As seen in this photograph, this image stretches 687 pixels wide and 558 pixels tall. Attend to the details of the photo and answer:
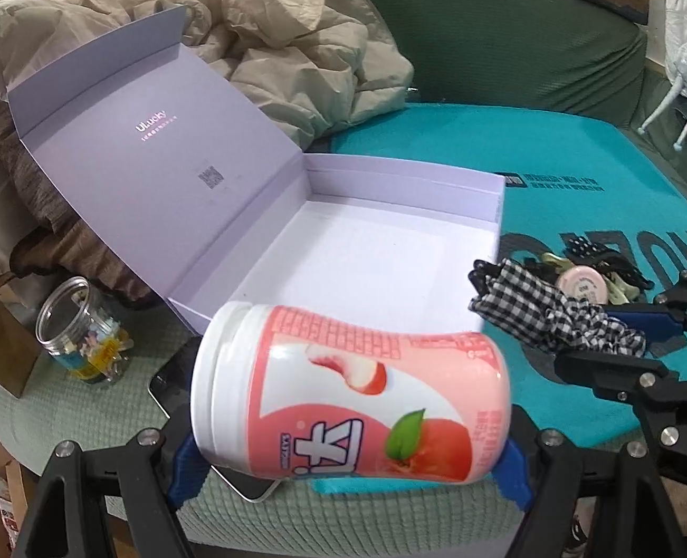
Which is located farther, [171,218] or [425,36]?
[425,36]

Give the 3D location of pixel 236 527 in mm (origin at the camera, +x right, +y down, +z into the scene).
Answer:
(-78, 178, 173)

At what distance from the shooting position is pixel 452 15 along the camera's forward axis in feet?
1.522

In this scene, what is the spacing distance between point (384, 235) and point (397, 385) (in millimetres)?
254

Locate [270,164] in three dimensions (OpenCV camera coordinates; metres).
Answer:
(-0.077, -0.119, 0.319)

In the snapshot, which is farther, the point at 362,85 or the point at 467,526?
the point at 362,85

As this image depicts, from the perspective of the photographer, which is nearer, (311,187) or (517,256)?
(517,256)

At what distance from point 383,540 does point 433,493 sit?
60 millimetres

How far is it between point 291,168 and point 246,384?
307mm

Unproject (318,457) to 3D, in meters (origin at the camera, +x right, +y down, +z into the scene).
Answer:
(-0.006, 0.043, 0.070)

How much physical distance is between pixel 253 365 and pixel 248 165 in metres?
0.277

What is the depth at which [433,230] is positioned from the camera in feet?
1.020

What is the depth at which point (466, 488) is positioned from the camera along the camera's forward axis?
16.7 centimetres

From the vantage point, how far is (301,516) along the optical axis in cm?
16.9

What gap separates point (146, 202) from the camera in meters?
0.234

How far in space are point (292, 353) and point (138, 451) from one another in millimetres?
51

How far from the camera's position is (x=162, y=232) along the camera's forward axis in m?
0.238

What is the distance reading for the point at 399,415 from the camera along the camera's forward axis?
7.1cm

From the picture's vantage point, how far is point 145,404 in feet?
0.741

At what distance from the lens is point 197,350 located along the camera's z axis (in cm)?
25.1

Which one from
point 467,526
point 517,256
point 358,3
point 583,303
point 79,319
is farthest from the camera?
point 358,3

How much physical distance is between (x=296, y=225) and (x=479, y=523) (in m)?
0.331

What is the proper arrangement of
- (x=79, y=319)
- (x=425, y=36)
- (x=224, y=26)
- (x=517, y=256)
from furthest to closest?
(x=425, y=36) → (x=224, y=26) → (x=517, y=256) → (x=79, y=319)
